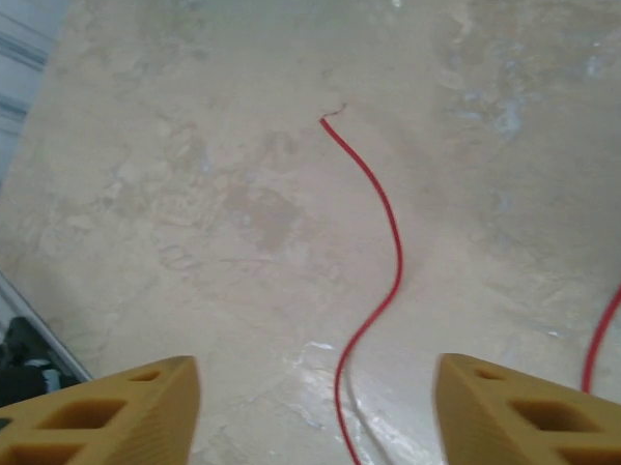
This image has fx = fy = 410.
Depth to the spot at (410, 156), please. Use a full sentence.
Seen from the camera, the spot at (410, 156) lies at a depth of 0.240 m.
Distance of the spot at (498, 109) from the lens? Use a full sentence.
The estimated depth of the spot at (498, 109) from the camera is 0.218 m.
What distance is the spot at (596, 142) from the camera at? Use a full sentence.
Measured from the camera, the spot at (596, 142) is 0.193 m away.
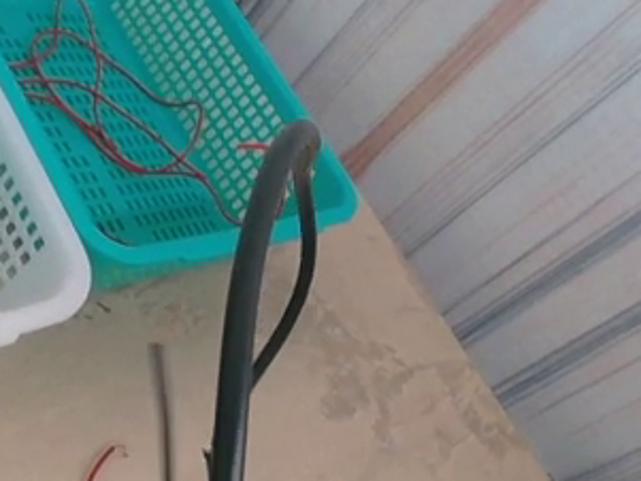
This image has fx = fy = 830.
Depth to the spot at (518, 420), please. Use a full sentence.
Seen from the camera, the spot at (518, 420) lies at a depth of 0.878 m.
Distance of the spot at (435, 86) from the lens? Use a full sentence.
The estimated depth of the spot at (435, 86) from the camera is 0.882 m.
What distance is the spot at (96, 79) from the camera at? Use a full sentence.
Measured from the camera, the spot at (96, 79) is 0.696 m away.
